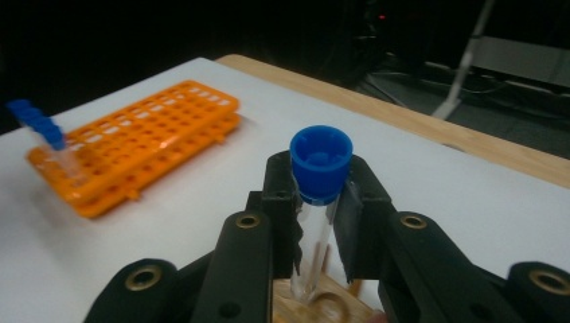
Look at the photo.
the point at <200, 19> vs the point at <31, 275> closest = The point at <31, 275>
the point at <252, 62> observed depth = 68.8 centimeters
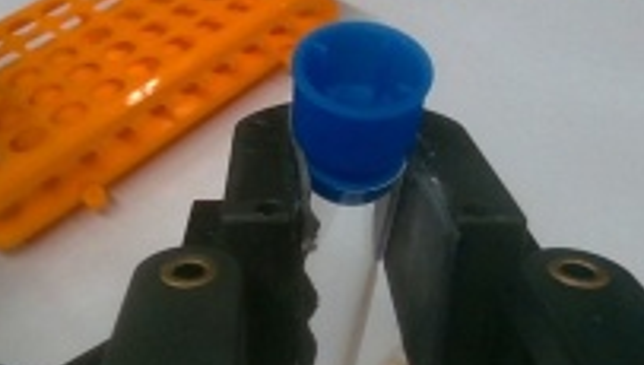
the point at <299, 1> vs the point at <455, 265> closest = The point at <455, 265>
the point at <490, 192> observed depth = 7.9 centimeters
